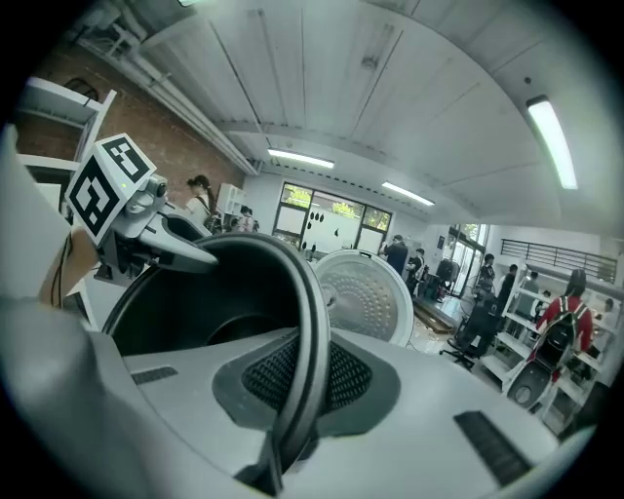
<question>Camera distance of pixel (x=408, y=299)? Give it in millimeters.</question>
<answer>222 mm</answer>
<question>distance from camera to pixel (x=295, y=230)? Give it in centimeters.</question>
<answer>427.2 cm</answer>
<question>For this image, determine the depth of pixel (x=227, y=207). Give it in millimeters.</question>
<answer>2969 mm</answer>
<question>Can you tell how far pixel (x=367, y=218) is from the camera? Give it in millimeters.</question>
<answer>4148 mm</answer>
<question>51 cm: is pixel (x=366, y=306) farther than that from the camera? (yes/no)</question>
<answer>no</answer>
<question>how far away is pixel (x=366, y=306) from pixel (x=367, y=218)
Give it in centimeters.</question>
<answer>430.5 cm</answer>
